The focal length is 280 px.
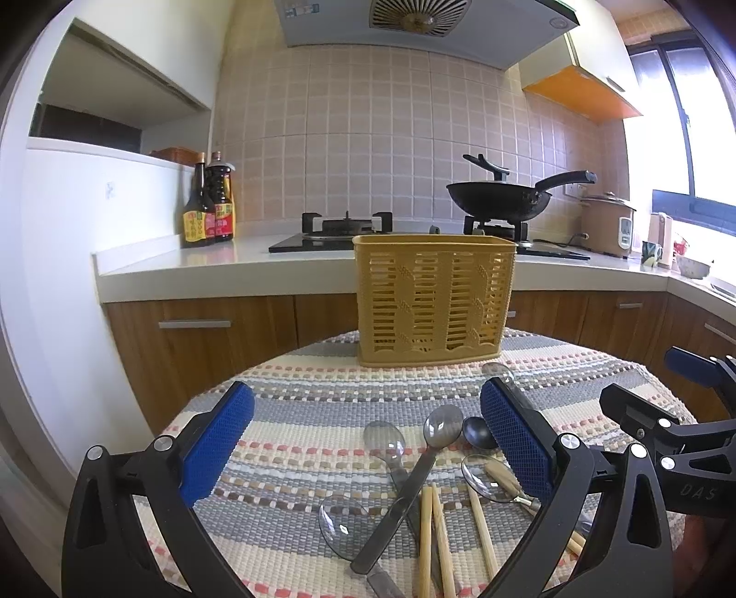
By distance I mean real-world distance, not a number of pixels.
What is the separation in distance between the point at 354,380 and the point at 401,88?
101.8 cm

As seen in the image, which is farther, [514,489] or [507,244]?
[507,244]

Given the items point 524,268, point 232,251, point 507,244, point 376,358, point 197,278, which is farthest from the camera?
point 232,251

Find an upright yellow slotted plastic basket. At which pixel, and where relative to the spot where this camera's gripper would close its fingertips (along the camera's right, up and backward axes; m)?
[435,299], offset (0.073, 0.041, -0.169)

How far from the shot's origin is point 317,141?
33.36 inches

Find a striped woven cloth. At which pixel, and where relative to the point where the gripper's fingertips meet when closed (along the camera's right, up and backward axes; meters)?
[295,414], offset (-0.069, -0.069, -0.119)

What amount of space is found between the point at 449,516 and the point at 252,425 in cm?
18.6

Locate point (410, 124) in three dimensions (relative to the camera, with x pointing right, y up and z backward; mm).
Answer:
(153, 645, -856)

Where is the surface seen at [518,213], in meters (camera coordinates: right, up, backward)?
(0.387, 0.236, -0.625)

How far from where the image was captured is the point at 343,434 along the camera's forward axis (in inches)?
8.95

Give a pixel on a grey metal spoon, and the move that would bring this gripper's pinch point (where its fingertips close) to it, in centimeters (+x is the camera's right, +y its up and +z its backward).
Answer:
[442, 423], offset (6.8, -7.2, -10.4)

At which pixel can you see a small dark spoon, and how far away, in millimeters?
(477, 433), 200 millimeters

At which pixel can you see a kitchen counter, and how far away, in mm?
(184, 267), 363 mm

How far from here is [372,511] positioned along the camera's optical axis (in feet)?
0.505

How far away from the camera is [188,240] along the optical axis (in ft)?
2.130

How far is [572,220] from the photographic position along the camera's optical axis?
102.2cm

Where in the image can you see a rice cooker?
(607, 226)

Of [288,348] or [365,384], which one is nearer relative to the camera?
[365,384]

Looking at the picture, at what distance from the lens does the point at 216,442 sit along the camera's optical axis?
0.247 ft

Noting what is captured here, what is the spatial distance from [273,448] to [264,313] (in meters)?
0.245

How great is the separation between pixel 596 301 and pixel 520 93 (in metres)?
0.974

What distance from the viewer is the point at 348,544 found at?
0.129 metres

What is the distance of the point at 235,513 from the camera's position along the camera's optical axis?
5.56 inches
